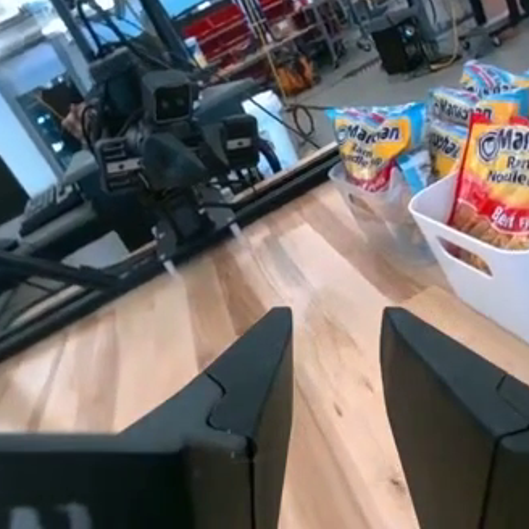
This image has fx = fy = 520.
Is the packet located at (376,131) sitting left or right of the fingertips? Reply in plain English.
In the photo, the packet located at (376,131) is found to the right of the gripper.

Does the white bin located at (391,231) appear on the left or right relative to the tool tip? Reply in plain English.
To grasp the white bin located at (391,231), the jaws have to slide right.

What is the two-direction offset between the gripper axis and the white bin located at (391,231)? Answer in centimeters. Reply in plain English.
The sideways and vertical offset from the gripper's axis to the white bin located at (391,231) is 8.2 cm right and 10.4 cm down.

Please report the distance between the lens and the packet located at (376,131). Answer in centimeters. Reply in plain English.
The range from the camera to the packet located at (376,131) is 45.2 cm.

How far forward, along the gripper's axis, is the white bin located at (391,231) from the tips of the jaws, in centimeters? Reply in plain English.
The along-axis distance from the fingertips to the white bin located at (391,231) works out to 35.4 cm.

